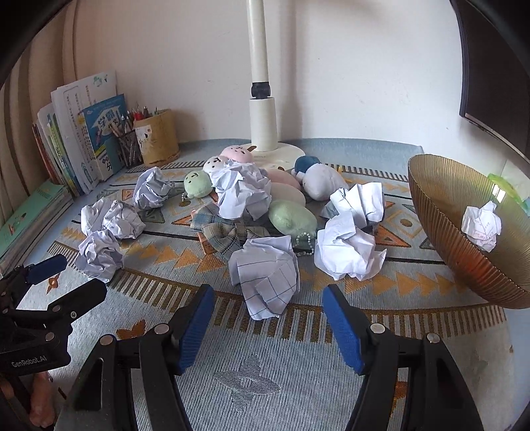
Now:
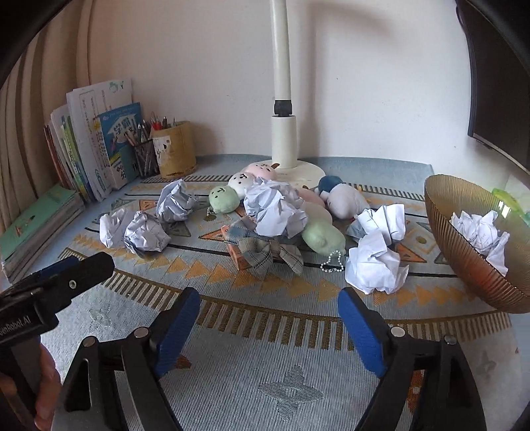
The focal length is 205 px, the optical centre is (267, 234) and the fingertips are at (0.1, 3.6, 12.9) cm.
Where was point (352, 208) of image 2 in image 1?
[328, 188]
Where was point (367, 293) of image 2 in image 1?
[337, 279]
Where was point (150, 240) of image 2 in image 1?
[124, 227]
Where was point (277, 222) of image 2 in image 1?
[235, 205]
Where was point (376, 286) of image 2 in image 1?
[346, 271]
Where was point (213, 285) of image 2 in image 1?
[180, 269]
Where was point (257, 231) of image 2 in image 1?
[220, 215]
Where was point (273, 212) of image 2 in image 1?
[231, 194]
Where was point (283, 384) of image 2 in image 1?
[239, 374]
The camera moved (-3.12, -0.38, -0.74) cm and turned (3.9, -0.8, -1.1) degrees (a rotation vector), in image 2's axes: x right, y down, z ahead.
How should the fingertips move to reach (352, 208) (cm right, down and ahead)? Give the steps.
Same point in image 1: (328, 188)
Lens distortion: too large to triangulate
Depth by eye ≈ 24.3 cm
Right of the camera ≈ 10.8 cm
Down from the camera ≈ -3.3 cm
Offset = (right, down, depth) - fingertips = (10.8, -3.3, 24.3) - (0.1, 3.6, 12.9) = (10.7, -6.9, 11.4) cm
Between the fingers? no
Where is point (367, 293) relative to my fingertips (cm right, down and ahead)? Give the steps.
Same point in image 1: (337, 279)
Lens distortion: too large to triangulate
Depth by eye ≈ 16.1 cm
Right of the camera ≈ 9.0 cm
Down from the camera ≈ 5.2 cm
Offset = (right, down, depth) - fingertips = (9.0, 5.2, 16.1) - (0.1, 3.6, 12.9) = (8.9, 1.6, 3.2) cm
Between the fingers? no
